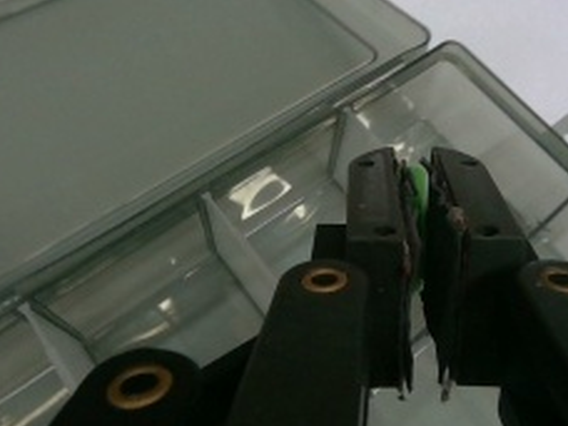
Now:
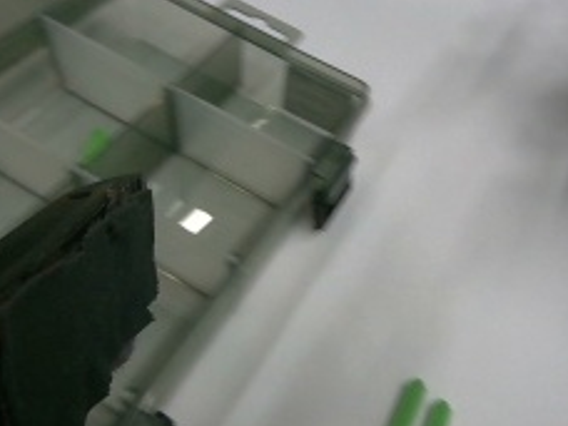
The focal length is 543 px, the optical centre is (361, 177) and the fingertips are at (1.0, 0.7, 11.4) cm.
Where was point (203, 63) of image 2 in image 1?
[540, 225]
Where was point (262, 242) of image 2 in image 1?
out of view
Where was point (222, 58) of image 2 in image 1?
[559, 219]
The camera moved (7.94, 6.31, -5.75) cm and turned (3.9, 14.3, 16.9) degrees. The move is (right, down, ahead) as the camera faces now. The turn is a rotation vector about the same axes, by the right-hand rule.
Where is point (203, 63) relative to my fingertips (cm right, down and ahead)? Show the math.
Same point in image 1: (540, 225)
Lens distortion: small
With the camera's turn undone = (540, 225) rotated by (-3.9, -14.3, -16.9) degrees = (412, 226)
Shift in x = 412 - 203 = 209 px
Pixels from centre = 412 - 361 = 51 px
Depth = (focal length * move right - pixels from centre * move ahead) / shift = (543 * 7.94 - 51 * (-5.75)) / 209 = (4311.42 - (-293.25)) / 209 = 4604.67 / 209 = 22.0 cm
Right of the camera = (x - centre x) * depth / focal length = (203 - 361) * 22.0 / 543 = -6.4 cm
Down from the camera = (y - centre y) * depth / focal length = (63 - 177) * 22.0 / 543 = -4.6 cm
From the fingertips = (right, down, depth) - fingertips = (-6.4, -4.6, 22.0) - (1.0, 0.7, 11.4) = (-7.4, -5.3, 10.6) cm
Between the fingers? no
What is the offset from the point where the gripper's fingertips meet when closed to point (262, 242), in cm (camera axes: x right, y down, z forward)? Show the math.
Same point in image 1: out of view, so can't triangulate
Depth by eye ≈ 18.3 cm
Right of the camera = (x - centre x) * depth / focal length = (262 - 361) * 18.3 / 543 = -3.3 cm
Down from the camera = (y - centre y) * depth / focal length = (242 - 177) * 18.3 / 543 = 2.2 cm
From the fingertips = (right, down, depth) - fingertips = (-3.3, 2.2, 18.3) - (1.0, 0.7, 11.4) = (-4.3, 1.5, 6.9) cm
Between the fingers? no
